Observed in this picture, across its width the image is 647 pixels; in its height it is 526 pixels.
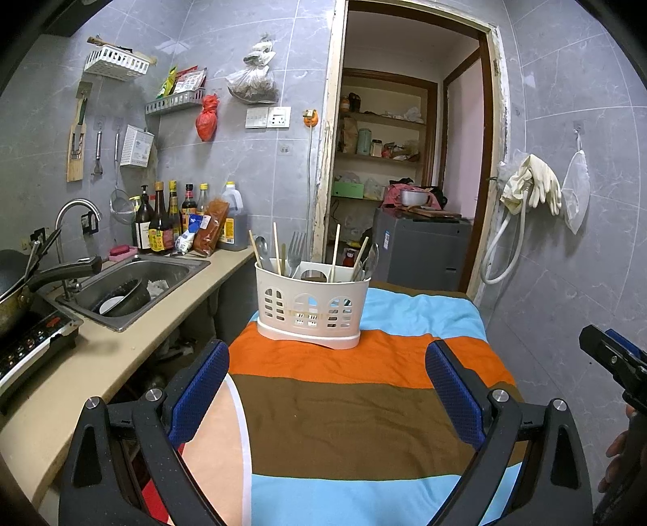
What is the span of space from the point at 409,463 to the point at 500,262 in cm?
99.5

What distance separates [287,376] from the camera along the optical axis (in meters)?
0.341

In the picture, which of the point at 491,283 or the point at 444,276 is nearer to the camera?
the point at 491,283

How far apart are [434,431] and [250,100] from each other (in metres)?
1.030

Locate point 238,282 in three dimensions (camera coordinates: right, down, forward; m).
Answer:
(-0.369, 0.041, 1.020)

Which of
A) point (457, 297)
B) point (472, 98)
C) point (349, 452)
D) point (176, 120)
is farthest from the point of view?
point (472, 98)

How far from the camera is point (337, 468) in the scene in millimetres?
206

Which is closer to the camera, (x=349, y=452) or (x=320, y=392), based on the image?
(x=349, y=452)

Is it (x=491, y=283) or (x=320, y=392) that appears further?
(x=491, y=283)

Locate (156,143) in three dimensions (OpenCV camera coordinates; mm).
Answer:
(-757, -585, 813)

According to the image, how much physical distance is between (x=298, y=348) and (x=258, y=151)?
0.751 meters

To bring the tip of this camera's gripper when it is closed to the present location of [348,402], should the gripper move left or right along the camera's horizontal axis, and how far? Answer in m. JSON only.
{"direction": "right", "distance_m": 0.032}

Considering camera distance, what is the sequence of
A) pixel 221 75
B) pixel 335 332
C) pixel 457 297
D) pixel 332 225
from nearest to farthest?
pixel 335 332, pixel 457 297, pixel 221 75, pixel 332 225

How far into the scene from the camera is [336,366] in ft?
1.228

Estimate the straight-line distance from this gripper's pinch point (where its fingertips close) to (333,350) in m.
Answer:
0.301

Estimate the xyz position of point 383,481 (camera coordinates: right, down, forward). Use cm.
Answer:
(6.2, 22.1, 18.9)

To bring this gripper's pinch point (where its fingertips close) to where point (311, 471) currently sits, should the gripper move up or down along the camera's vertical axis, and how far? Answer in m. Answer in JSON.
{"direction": "down", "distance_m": 0.176}

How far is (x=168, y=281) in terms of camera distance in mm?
745

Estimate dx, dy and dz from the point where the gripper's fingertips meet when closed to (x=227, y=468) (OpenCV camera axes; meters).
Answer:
(-0.105, 0.174, 0.058)

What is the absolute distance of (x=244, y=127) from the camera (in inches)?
31.36

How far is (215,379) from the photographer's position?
0.304ft

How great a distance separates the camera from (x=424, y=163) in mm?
1902

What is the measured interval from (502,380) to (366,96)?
233.2 cm

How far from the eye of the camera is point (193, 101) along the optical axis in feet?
2.252

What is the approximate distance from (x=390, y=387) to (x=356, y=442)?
0.361 feet

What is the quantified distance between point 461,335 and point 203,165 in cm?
105.5

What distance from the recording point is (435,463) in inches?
7.98
